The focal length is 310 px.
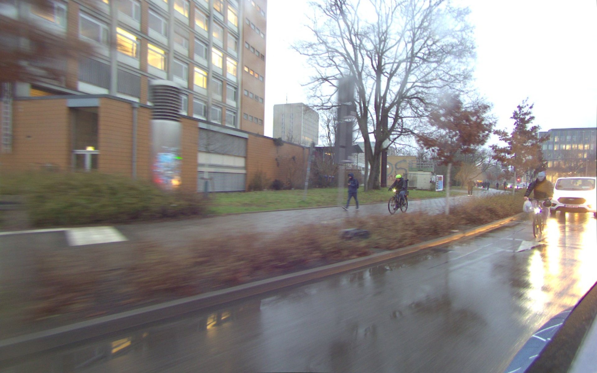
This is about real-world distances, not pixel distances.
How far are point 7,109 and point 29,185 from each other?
1312cm

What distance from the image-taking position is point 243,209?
11964 millimetres

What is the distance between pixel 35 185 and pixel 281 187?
21864mm

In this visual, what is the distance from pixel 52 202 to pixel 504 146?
22.5 m

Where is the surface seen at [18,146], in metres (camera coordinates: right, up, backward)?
(-15.11, 1.93, -16.89)

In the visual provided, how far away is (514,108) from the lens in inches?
740

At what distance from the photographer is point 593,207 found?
15.1 metres

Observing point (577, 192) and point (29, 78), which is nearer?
point (29, 78)

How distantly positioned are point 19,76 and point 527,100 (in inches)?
928

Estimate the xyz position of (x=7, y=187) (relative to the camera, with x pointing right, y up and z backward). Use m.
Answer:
(-7.46, -0.11, -8.02)

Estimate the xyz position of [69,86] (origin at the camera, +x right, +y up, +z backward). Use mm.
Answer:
(-2991, 1227, -4100)

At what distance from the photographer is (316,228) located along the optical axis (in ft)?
21.6

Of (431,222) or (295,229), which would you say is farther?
(431,222)

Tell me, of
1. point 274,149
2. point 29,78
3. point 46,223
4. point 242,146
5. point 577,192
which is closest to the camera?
point 29,78

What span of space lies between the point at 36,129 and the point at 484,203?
22.7m

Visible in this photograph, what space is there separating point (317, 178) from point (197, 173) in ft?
56.9

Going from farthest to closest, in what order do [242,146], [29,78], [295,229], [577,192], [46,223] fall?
1. [242,146]
2. [577,192]
3. [46,223]
4. [295,229]
5. [29,78]

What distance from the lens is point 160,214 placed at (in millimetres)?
9374

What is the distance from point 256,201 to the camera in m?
14.5

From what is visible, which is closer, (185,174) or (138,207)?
(138,207)

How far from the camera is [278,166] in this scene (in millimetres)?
30783

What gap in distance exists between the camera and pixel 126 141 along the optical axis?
16.1 metres

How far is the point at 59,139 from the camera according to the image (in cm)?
1599
